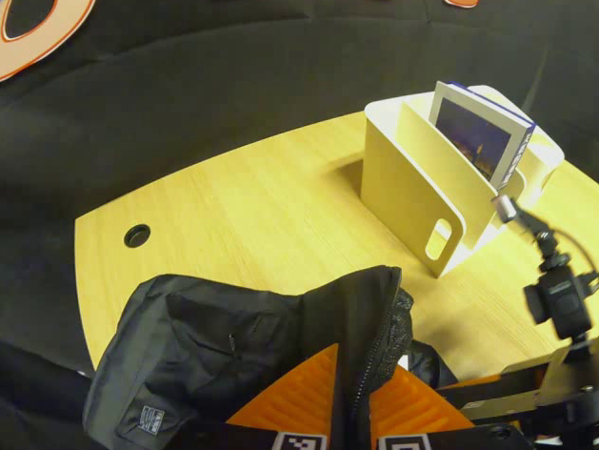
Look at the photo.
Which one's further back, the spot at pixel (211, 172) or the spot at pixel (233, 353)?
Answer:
spot at pixel (211, 172)
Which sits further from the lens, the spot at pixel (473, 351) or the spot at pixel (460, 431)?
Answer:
spot at pixel (473, 351)
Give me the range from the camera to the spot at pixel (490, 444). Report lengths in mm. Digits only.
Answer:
48
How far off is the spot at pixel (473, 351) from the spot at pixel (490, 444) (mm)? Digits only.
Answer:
408
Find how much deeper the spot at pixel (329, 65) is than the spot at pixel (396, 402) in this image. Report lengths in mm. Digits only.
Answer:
532
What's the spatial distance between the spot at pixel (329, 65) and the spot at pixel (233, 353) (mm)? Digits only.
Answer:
672
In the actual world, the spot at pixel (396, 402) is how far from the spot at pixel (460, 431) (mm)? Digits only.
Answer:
31
